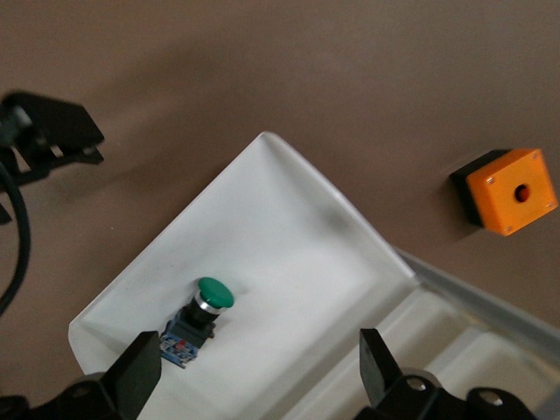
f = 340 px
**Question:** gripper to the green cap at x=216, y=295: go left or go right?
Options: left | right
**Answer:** left

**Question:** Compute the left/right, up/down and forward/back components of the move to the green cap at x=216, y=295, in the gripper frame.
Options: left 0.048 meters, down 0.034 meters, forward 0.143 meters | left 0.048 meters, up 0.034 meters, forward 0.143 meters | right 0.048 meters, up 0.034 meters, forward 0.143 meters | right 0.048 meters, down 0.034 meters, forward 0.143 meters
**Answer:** left 0.048 meters, down 0.034 meters, forward 0.143 meters

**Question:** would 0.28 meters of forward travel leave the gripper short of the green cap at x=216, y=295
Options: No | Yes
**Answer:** No

